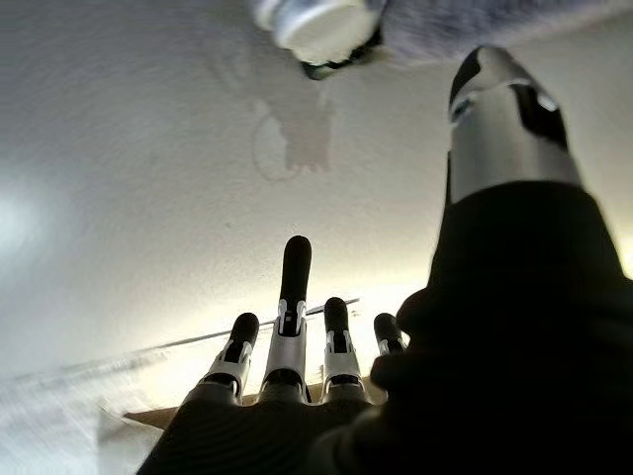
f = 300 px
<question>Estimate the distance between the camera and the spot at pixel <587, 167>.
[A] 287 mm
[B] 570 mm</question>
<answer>[B] 570 mm</answer>
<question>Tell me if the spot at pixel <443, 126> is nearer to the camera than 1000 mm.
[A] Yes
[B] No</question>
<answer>[A] Yes</answer>
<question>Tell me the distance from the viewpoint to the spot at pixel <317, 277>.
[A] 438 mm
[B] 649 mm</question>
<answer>[B] 649 mm</answer>
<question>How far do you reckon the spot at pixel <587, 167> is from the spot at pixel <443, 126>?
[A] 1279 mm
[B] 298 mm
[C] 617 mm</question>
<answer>[B] 298 mm</answer>
